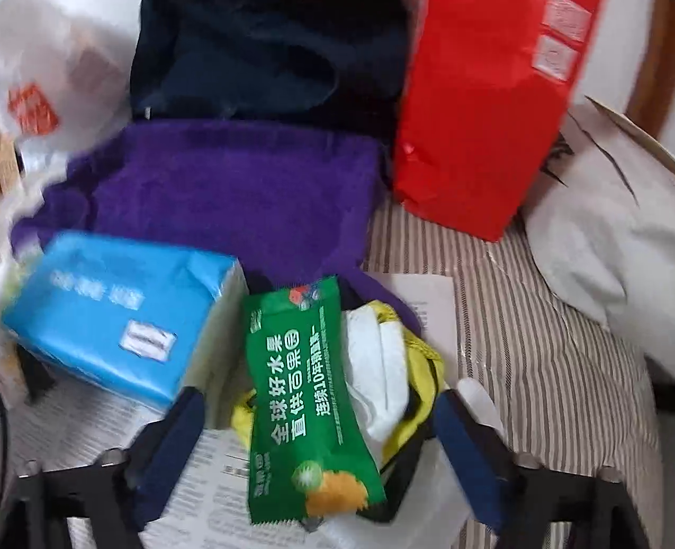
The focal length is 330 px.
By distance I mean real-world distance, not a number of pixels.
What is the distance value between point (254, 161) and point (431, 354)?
27.2 centimetres

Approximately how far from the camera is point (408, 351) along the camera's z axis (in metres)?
0.144

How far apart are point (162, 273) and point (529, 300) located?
0.275 metres

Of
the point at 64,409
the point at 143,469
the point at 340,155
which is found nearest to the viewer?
the point at 143,469

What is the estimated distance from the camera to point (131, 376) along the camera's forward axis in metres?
0.118

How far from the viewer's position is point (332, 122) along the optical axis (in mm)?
316

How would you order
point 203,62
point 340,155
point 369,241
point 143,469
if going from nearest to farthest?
point 143,469 < point 369,241 < point 340,155 < point 203,62

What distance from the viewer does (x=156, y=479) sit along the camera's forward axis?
60 millimetres

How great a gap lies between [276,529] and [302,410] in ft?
0.243

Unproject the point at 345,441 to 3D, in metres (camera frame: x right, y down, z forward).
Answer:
(0.004, 0.061, 0.109)

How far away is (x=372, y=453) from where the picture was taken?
112mm

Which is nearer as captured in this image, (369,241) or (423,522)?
(423,522)

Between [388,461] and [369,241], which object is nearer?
[388,461]

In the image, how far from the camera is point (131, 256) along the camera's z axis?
0.522 ft

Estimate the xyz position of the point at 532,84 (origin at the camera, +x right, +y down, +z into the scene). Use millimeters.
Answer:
(140, -138, 172)

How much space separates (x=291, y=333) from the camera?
15.7cm

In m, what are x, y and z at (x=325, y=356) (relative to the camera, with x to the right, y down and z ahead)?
(-0.005, 0.035, 0.138)

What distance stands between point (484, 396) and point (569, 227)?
0.565 ft

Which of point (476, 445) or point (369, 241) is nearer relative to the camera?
point (476, 445)

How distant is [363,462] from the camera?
0.102m

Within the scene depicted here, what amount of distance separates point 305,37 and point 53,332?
33.2 centimetres

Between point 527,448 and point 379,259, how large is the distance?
0.584ft

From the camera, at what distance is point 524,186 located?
23.6 cm
